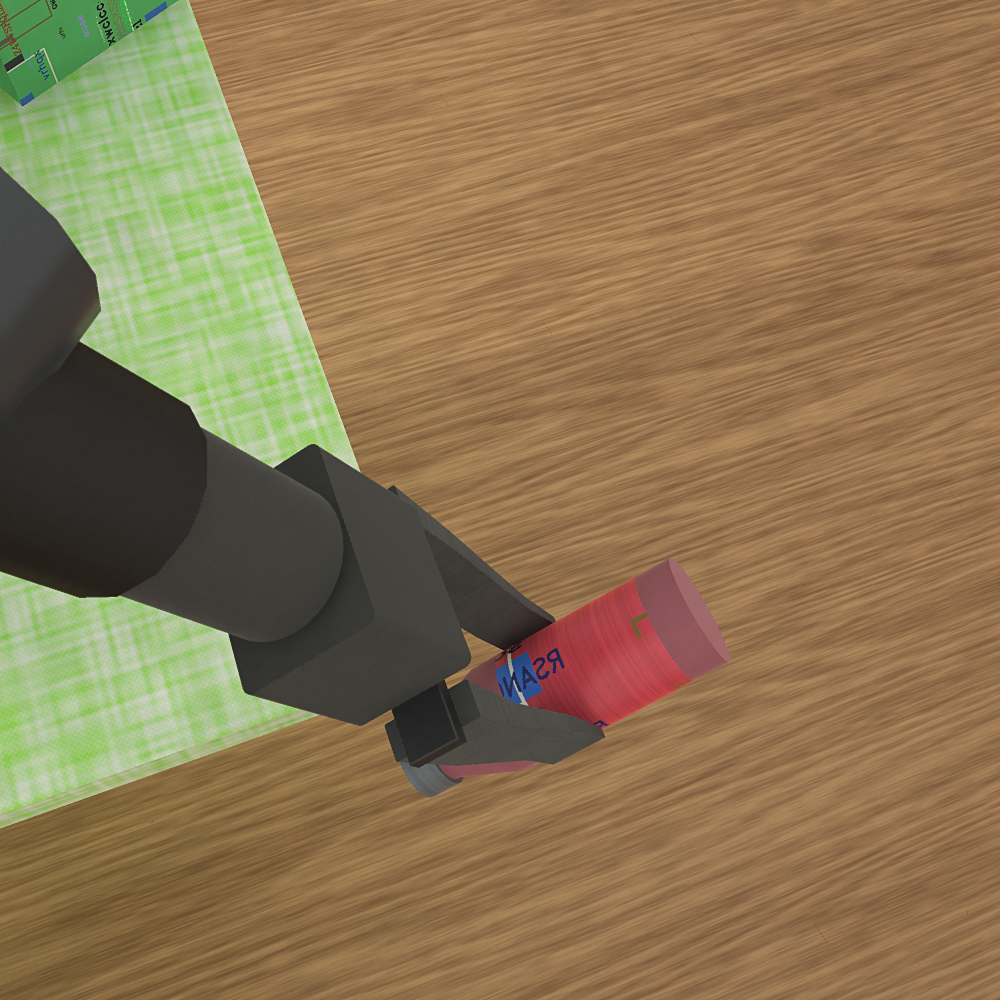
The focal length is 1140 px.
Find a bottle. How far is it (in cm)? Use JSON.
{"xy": [600, 661], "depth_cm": 42.1}
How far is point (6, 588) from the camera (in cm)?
54.8
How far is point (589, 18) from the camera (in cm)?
166.2
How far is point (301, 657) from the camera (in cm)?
28.6
